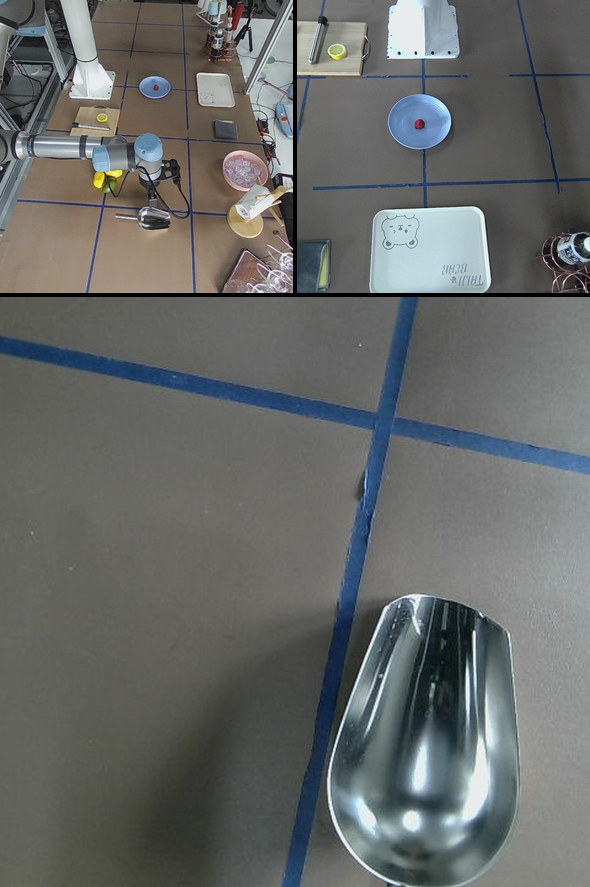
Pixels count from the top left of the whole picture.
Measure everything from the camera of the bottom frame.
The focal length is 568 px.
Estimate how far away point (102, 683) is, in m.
0.321
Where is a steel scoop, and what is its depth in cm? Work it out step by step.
Position in the image: (425, 754)
Edge pixels: (334, 740), (518, 740)
Apparent size = 518 − 334 = 184 px
Actual size ≈ 9.9 cm
Depth = focal length × actual size ÷ apparent size = 568 × 9.9 ÷ 184 = 30.6 cm
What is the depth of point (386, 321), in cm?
32.7
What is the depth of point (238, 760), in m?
0.323
